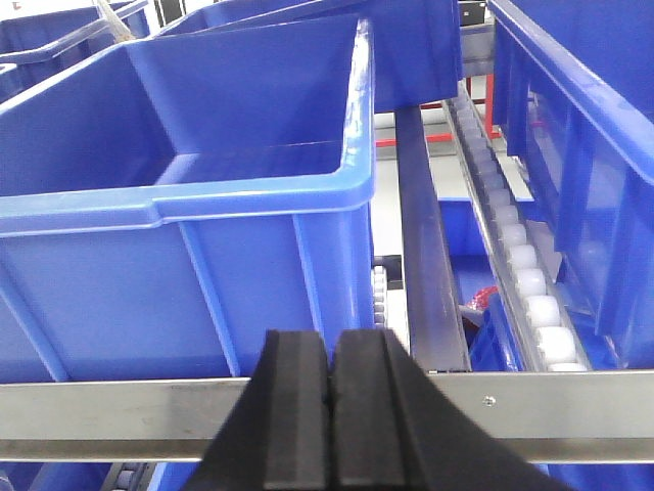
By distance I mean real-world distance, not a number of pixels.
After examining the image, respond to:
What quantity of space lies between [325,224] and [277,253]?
0.136ft

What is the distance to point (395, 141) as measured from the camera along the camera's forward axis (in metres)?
0.666

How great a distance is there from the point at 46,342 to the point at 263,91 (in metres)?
0.446

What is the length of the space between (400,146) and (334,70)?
13.8cm

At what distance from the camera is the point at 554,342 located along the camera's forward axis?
38.4 centimetres

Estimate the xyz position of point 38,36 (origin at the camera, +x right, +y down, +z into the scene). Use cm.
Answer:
(-58.6, -39.1, 102.9)

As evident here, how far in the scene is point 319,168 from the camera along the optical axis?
0.659 metres

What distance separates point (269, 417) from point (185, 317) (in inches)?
10.85

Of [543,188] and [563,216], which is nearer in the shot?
[563,216]

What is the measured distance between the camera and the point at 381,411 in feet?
0.285

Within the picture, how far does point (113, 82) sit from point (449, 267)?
0.493 meters

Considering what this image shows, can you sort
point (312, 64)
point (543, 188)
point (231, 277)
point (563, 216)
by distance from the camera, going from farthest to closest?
point (312, 64) > point (543, 188) > point (563, 216) > point (231, 277)

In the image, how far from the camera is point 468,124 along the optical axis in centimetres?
71.8

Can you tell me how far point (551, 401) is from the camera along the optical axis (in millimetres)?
339

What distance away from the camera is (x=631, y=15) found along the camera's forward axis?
0.615 m

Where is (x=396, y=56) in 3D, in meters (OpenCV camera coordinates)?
(0.098, -0.240, 0.705)

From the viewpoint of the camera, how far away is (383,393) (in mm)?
92

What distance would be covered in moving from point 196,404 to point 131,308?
0.090 meters

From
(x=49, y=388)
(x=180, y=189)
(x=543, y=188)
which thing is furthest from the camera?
(x=543, y=188)

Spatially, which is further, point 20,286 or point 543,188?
point 543,188

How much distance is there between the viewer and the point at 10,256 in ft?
1.055

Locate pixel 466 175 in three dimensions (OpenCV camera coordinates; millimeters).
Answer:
(173, -66, 623)

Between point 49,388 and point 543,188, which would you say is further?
point 543,188
